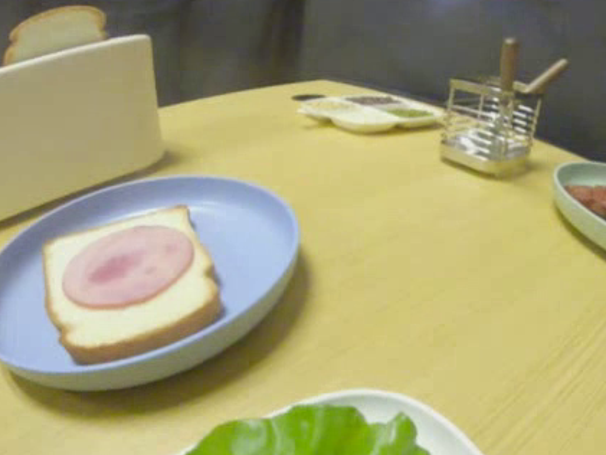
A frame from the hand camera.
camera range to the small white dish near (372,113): 0.610 metres
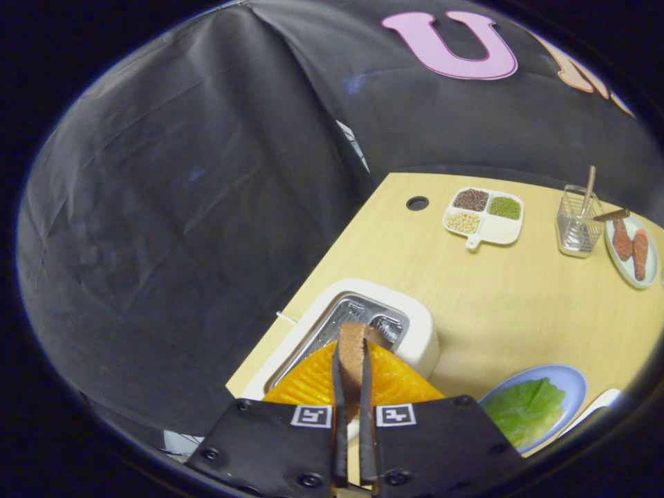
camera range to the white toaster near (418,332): 0.144 metres
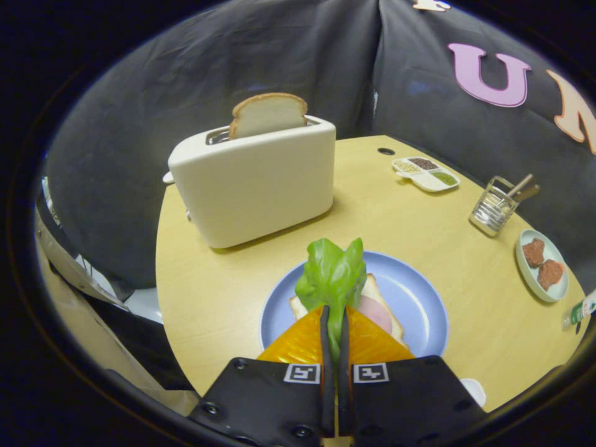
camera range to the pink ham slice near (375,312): 0.181 metres
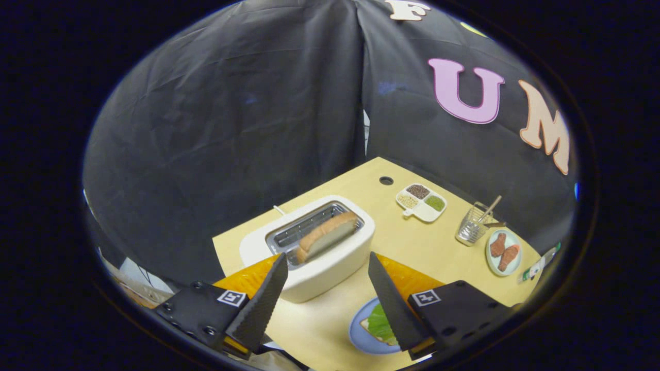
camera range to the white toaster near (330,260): 0.202 metres
